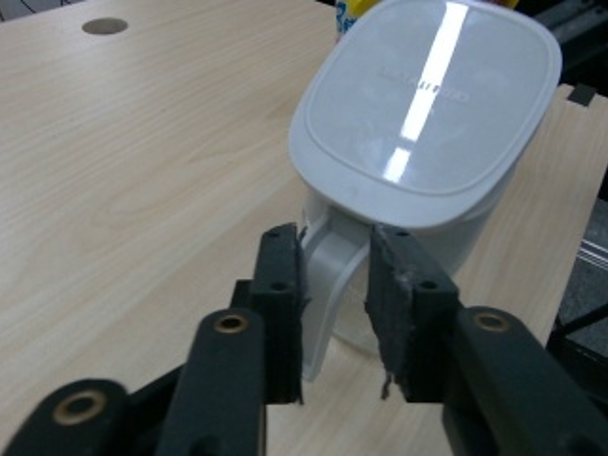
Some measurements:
- measured depth of the handle at 331,285 (cm): 14
- depth at the spot at 211,272 (cm): 24
- the spot at 496,149 z-depth (cm): 13
- range to the spot at 246,145 (cm): 33
